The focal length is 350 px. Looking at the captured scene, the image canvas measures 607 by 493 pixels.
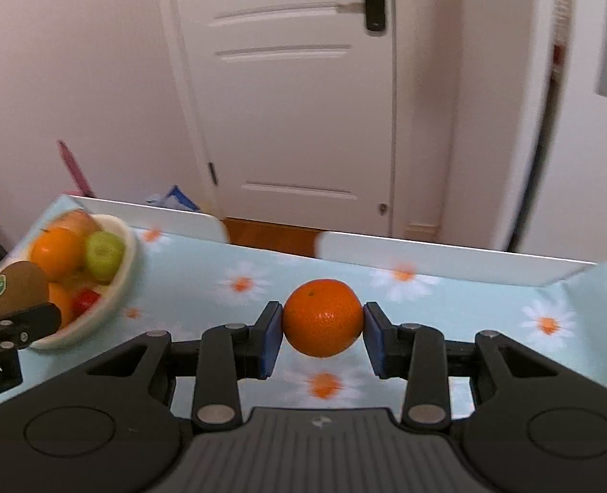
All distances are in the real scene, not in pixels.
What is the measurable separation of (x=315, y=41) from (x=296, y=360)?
3.372ft

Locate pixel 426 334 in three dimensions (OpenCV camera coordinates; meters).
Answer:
(0.034, 0.025, 0.093)

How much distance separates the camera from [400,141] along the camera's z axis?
3.753 ft

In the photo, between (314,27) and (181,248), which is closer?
(181,248)

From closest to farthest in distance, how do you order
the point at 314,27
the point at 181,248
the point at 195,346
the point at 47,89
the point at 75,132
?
the point at 195,346, the point at 181,248, the point at 47,89, the point at 75,132, the point at 314,27

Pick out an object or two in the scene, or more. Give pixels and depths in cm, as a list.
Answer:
- white bowl (123,285): 33.3 cm
- small orange (322,318): 12.7 cm

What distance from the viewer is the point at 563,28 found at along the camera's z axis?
7.73 inches

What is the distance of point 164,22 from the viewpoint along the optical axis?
1.062 m

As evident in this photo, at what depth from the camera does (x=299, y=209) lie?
1511mm

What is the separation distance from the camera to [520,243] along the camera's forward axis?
1.160ft

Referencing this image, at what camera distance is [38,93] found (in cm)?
69.8

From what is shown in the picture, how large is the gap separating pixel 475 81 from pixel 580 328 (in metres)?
0.496

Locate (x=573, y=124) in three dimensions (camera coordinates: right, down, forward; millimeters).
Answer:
(245, -108, 244)

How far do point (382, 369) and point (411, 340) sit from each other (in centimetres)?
1.2

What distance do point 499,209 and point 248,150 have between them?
1169 mm

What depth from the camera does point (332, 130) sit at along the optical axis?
47.34 inches

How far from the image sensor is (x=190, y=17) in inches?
41.14

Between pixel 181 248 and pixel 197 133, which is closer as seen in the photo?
pixel 181 248
